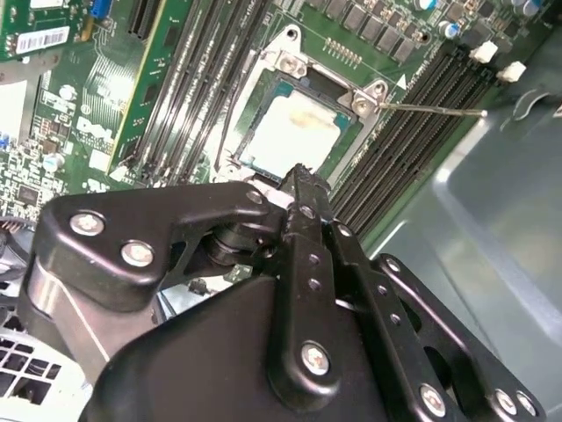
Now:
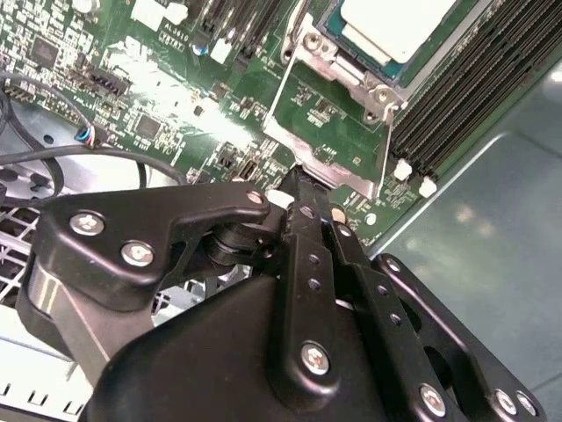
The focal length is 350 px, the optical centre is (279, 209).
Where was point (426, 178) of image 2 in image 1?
hidden
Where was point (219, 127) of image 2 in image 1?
hidden
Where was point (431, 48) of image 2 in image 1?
[332, 163]
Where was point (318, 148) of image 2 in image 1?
hidden
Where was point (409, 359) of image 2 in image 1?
on the gripper
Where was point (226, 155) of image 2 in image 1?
hidden
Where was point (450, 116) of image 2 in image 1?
[360, 208]
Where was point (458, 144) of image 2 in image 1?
[372, 228]
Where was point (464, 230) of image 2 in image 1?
hidden
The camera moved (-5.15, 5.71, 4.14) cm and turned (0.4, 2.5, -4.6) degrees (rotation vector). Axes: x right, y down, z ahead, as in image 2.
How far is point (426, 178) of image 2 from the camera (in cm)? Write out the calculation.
Same point in image 1: hidden, so can't triangulate
Depth by eye ≈ 20.1 cm
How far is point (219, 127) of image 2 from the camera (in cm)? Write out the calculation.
Same point in image 1: hidden, so can't triangulate
Depth by eye ≈ 19.5 cm
